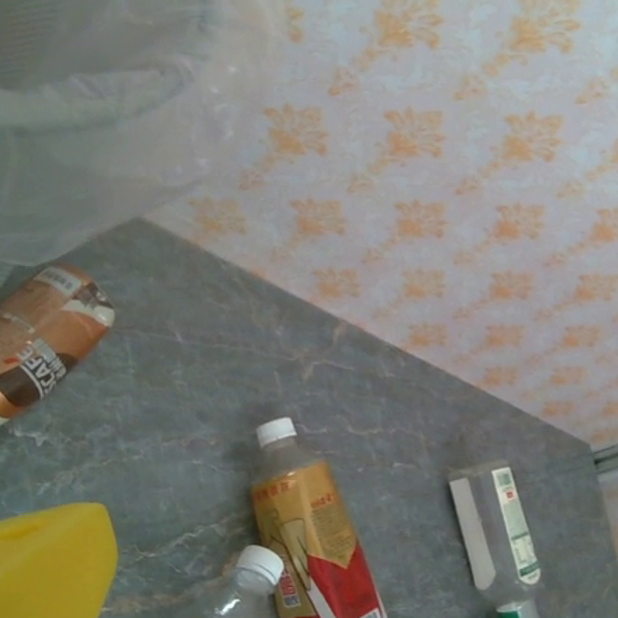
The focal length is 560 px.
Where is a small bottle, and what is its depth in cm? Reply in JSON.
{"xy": [504, 563], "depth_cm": 56.3}
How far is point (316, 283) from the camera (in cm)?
59.1
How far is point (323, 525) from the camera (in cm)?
41.4
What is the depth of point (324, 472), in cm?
43.8
